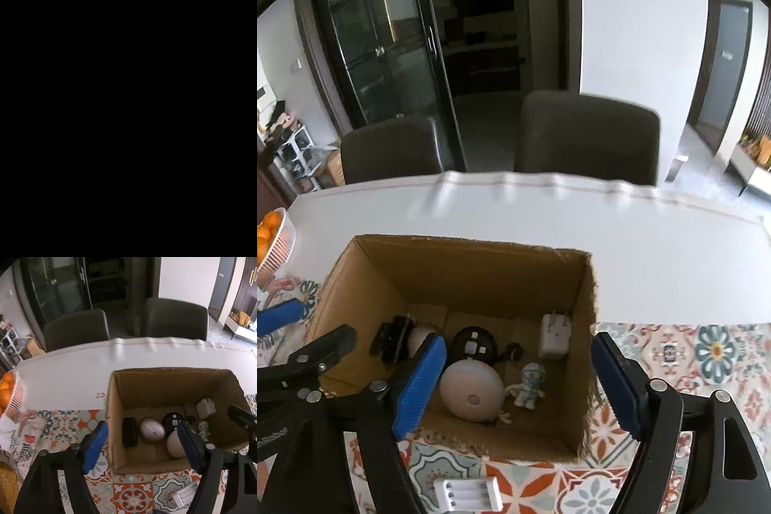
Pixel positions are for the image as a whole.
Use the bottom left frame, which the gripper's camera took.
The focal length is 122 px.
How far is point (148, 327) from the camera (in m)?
0.585
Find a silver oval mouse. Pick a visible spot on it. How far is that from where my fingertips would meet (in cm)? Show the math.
Where the fingertips would meet: pixel (142, 423), depth: about 13.1 cm
Silver oval mouse: pixel (151, 432), depth: about 24.7 cm
Ahead = object depth - fingertip depth = 24.7 - 13.1 = 11.6 cm
Right of the fingertips: about 1.9 cm
Down from the fingertips: about 5.2 cm
Distance = sqrt(ahead^2 + right^2 + down^2) = sqrt(11.6^2 + 1.9^2 + 5.2^2) = 12.9 cm
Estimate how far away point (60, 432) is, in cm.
27.4
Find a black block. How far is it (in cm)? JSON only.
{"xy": [130, 433], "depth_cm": 25.1}
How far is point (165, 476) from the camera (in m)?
0.230
